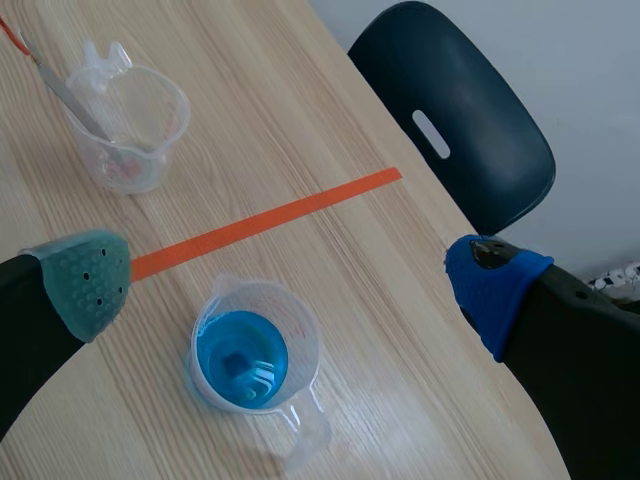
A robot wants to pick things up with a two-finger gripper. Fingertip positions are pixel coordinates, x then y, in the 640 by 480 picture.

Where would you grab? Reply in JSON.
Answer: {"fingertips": [[50, 136], [106, 118]]}

